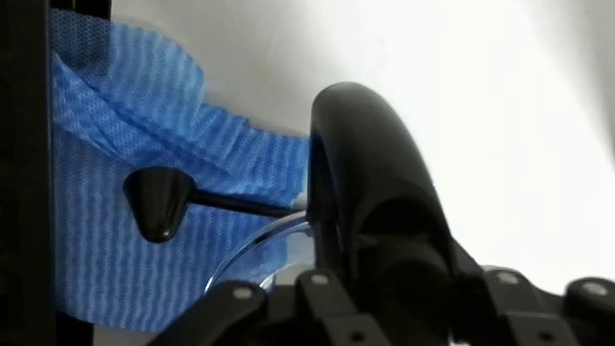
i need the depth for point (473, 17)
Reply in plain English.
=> Point (473, 17) lies at roughly 10.0 in from the camera.
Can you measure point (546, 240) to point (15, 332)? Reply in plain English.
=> The segment joining point (546, 240) and point (15, 332) has a length of 12.3 in.
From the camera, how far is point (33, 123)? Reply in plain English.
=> The camera is separated from point (33, 123) by 8.5 in.
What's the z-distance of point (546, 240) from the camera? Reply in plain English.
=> Point (546, 240) lies at roughly 12.9 in from the camera.
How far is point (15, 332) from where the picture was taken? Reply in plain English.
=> The camera is separated from point (15, 332) by 10.6 in.
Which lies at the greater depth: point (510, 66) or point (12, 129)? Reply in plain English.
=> Checking point (510, 66) against point (12, 129), the farther from the camera turns out to be point (510, 66).
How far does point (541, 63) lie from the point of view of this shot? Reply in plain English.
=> The distance from the camera to point (541, 63) comes out to 10.7 in.
